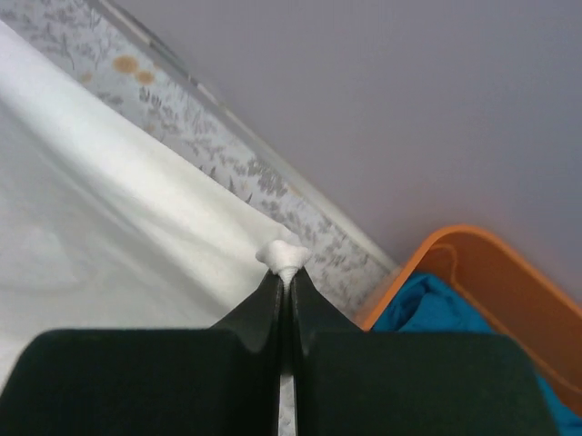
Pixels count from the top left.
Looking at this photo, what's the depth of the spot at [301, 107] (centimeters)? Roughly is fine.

50cm

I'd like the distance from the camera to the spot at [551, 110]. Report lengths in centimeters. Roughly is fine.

30cm

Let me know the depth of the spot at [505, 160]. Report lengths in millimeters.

354mm

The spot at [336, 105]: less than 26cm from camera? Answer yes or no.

no

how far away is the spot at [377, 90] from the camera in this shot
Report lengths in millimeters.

401mm

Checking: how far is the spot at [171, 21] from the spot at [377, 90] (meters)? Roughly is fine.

0.38m

